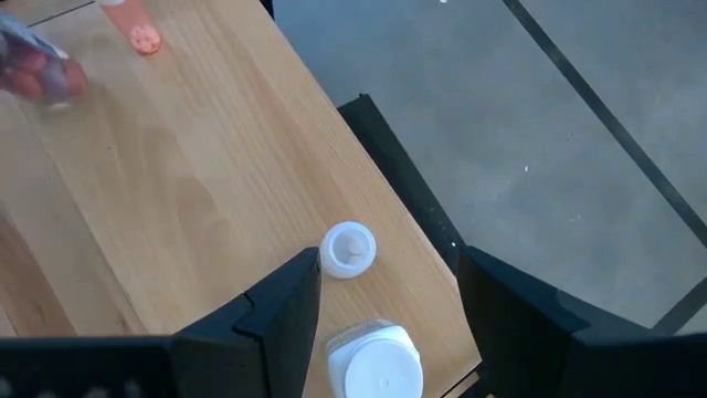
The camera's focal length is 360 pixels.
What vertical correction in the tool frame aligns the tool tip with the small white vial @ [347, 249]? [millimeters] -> down 43 mm
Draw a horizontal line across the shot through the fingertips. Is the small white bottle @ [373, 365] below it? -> yes
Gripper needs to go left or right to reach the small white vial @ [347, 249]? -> left
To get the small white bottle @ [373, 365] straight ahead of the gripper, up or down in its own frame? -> down
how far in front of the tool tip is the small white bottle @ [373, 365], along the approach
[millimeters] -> 39 mm
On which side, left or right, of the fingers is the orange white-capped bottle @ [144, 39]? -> left
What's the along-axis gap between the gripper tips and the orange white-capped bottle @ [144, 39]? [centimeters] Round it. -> 21 cm
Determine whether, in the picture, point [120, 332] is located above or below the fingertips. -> below
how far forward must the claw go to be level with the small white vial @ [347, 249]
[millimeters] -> 89 mm
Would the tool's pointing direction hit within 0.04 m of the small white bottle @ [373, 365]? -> no
